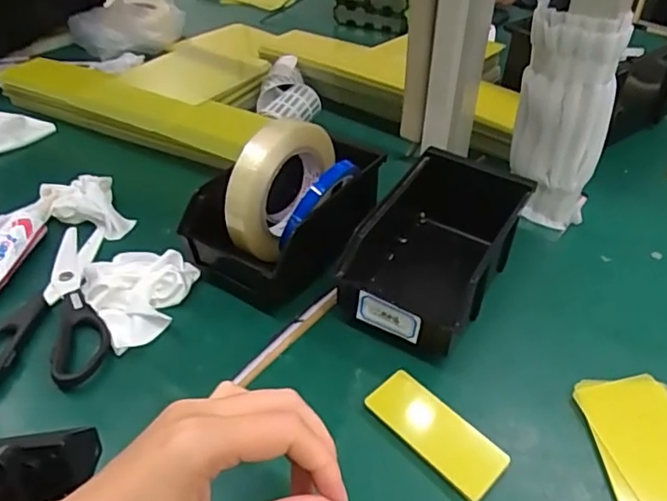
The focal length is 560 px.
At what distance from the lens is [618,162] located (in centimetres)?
63.4

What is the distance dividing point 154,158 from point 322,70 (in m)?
0.235

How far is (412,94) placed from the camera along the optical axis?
544 millimetres

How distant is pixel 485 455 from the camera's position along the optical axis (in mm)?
356

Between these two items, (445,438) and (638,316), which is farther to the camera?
(638,316)

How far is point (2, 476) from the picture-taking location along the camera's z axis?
0.920ft

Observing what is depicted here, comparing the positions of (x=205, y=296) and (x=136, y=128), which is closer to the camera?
(x=205, y=296)

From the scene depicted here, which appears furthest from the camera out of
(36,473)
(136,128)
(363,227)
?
(136,128)

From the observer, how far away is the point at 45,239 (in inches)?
21.03

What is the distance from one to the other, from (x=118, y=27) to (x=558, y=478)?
83.6cm

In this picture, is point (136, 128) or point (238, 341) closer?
point (238, 341)

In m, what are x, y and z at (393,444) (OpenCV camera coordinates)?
(0.040, 0.128, 0.372)

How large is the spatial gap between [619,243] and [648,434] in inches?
8.18

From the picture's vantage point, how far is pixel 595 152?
0.484 meters

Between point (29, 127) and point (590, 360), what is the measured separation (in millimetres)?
672

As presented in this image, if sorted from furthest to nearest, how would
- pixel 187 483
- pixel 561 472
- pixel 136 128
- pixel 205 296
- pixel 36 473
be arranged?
pixel 136 128
pixel 205 296
pixel 561 472
pixel 36 473
pixel 187 483

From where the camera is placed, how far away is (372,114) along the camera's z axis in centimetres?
71.0

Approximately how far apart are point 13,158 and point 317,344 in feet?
1.485

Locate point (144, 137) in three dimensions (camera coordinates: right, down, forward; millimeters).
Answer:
(-213, -129, 649)

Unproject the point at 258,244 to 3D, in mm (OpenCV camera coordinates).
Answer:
(-62, -5, 471)

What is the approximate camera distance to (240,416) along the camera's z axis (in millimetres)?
253

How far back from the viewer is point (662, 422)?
0.379 m

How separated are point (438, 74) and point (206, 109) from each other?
0.285 metres
